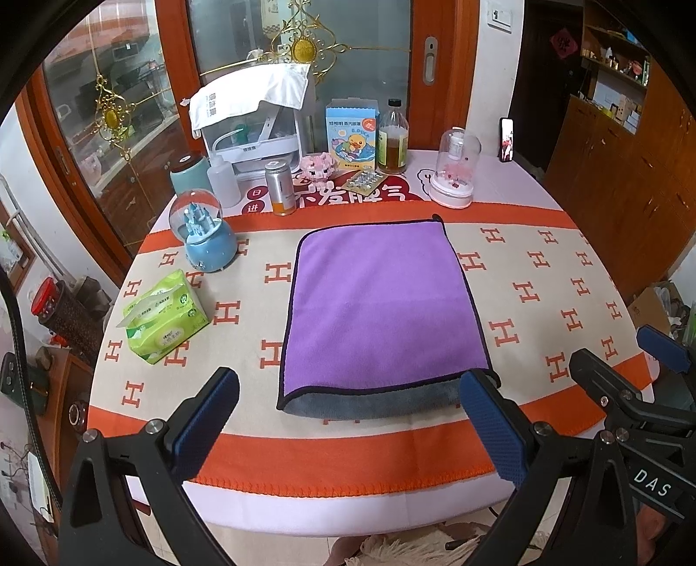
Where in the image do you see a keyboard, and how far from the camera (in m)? I don't see any keyboard in this image.
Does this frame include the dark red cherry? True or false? False
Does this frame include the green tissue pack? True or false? True
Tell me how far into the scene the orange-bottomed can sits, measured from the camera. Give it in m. 0.494m
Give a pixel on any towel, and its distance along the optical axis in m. 379,304, 0.402m
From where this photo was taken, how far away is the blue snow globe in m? 0.406m
